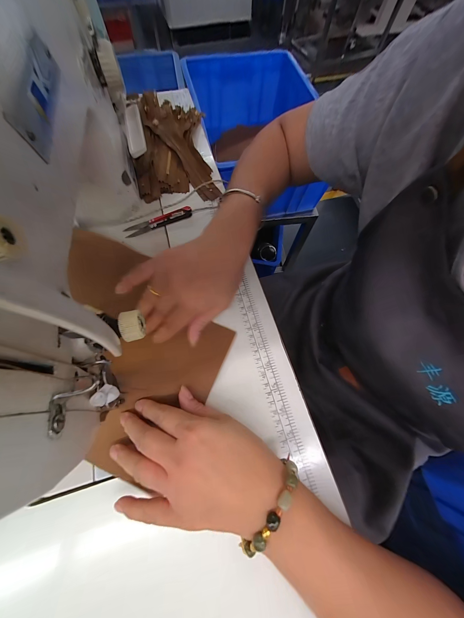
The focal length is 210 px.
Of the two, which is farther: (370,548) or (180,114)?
(180,114)

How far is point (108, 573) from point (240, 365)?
0.409 metres

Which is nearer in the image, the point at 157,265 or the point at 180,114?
the point at 157,265

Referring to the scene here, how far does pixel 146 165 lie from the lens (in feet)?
1.176

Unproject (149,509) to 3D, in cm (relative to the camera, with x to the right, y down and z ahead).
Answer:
(-6.7, 16.4, 17.4)

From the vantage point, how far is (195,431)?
17.8cm

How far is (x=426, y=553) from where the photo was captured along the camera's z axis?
0.505 m

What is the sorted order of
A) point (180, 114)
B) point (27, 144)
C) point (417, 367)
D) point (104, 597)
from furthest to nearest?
point (180, 114) → point (104, 597) → point (417, 367) → point (27, 144)

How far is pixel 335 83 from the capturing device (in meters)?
1.829

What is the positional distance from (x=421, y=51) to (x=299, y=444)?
37.0 centimetres

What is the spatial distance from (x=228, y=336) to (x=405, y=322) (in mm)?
188

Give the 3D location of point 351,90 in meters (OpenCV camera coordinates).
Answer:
(0.123, -0.227, 0.221)

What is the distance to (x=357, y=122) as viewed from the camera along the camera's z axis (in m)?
0.218

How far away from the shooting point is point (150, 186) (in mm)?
338

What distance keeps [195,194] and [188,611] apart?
0.638 m

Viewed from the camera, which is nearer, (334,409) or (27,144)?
(27,144)

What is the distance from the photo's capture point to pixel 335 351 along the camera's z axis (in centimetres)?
39.5

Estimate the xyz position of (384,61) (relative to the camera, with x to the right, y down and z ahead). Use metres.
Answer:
(0.141, -0.228, 0.196)

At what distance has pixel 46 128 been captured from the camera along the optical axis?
0.435 ft

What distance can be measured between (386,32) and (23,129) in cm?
276.5

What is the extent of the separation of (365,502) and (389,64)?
0.519 metres

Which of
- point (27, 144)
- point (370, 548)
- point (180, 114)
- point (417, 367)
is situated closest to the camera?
point (27, 144)

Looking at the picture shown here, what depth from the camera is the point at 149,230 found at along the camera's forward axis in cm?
32.6
